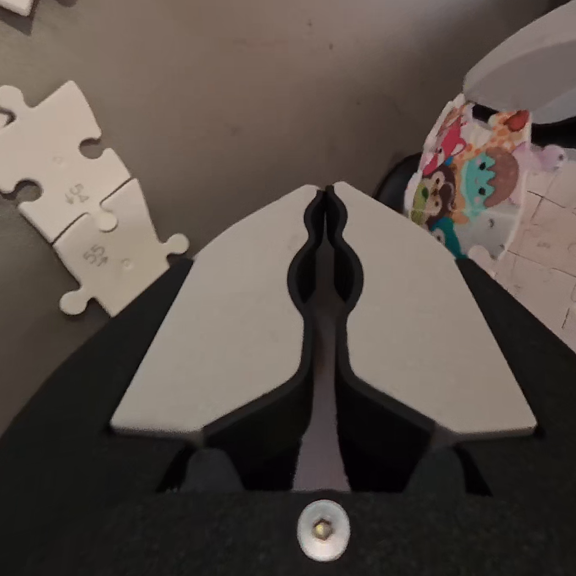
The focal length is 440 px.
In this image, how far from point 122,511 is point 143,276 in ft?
0.244

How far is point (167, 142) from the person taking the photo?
127mm

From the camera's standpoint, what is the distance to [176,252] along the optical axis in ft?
0.417

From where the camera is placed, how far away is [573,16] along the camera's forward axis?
0.242 ft

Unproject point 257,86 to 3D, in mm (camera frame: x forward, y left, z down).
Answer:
(142, 10, -69)

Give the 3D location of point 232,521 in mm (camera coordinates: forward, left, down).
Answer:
(55, 6, 25)

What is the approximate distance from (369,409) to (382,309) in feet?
0.064

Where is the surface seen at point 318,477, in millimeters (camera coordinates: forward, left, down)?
(151, -11, 58)

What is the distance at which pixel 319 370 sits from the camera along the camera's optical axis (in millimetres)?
153

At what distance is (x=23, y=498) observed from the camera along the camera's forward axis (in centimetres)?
6.4

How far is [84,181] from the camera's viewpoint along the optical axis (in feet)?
0.380

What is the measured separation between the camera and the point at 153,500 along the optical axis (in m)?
0.058

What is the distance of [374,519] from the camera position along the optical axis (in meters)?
0.054

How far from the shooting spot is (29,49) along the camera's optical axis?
4.36 inches
